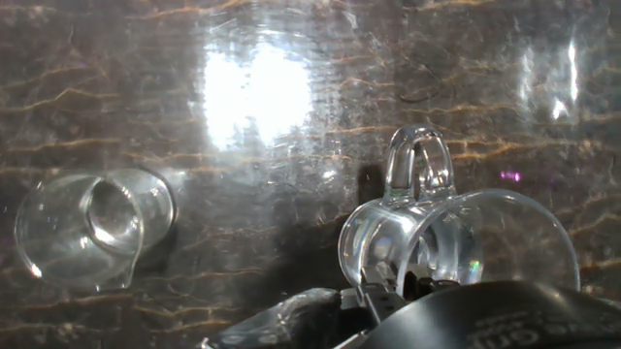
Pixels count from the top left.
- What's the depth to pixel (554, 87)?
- 439 millimeters
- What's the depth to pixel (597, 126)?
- 446 millimeters
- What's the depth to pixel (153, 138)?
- 409 millimeters
